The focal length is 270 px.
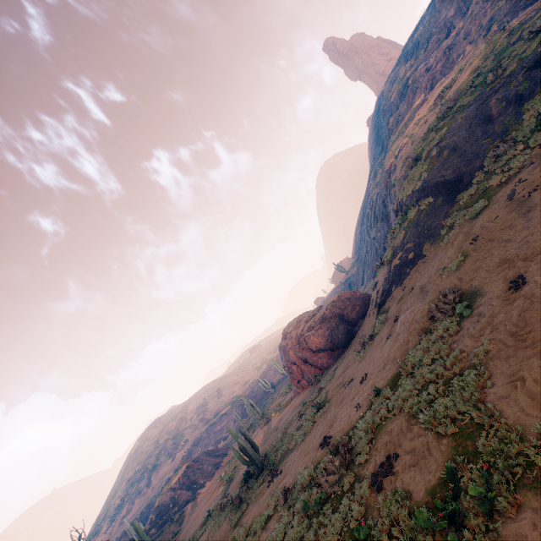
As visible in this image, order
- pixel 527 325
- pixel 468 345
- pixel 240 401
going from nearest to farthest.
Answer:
1. pixel 527 325
2. pixel 468 345
3. pixel 240 401

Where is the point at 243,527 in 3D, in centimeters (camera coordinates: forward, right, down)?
(1082, -110, 1030)

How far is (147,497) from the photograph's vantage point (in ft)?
173

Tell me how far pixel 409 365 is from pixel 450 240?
25.1 feet

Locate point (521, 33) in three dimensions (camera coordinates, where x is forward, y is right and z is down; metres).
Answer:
(18.64, 17.27, -16.34)

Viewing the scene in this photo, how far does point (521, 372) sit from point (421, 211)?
579 inches

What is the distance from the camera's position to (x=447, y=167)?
1655cm

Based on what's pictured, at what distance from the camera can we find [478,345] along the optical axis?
22.0 feet

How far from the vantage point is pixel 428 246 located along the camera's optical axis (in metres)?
15.5

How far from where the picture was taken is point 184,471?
105 ft

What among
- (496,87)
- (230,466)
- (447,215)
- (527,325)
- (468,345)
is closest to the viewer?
(527,325)

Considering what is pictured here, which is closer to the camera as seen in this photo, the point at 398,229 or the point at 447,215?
the point at 447,215

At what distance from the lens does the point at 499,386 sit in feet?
16.9

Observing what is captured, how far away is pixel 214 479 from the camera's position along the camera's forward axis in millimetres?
29219

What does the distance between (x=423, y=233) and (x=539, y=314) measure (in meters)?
11.6

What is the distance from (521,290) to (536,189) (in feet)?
19.4

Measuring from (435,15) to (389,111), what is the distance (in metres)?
14.1

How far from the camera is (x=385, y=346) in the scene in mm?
12734

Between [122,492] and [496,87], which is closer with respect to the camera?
[496,87]

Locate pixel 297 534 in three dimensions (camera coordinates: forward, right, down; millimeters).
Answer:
(7133, 702, 6966)

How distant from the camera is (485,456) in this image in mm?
4152

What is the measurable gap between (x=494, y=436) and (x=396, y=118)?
50.7 m
